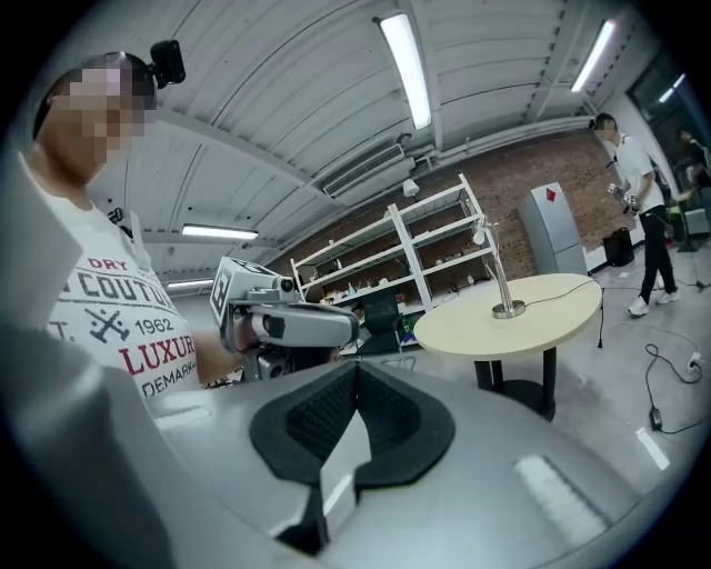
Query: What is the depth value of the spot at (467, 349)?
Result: 0.49 m.
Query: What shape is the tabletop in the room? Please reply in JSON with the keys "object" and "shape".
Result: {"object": "tabletop", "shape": "round"}
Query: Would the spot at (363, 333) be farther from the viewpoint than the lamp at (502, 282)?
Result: Yep.
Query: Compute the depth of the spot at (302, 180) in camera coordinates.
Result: 1.84 m.
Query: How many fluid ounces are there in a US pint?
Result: There are 16 US fluid ounces in a US pint.
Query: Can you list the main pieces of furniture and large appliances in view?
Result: table, shelving unit, fridge
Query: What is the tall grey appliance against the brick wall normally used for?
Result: keeping food cold
